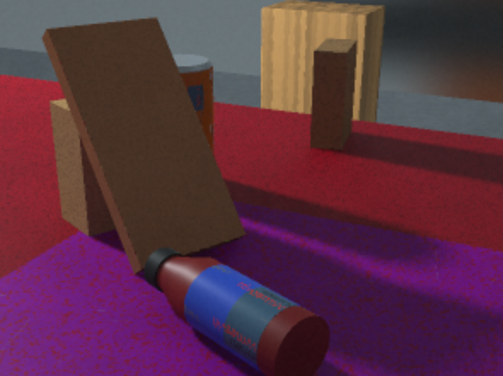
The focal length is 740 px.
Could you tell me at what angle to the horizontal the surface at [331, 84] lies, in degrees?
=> 90
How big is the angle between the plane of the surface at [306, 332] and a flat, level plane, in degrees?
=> 90
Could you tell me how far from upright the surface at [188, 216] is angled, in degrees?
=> 38
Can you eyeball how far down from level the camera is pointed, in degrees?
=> 21
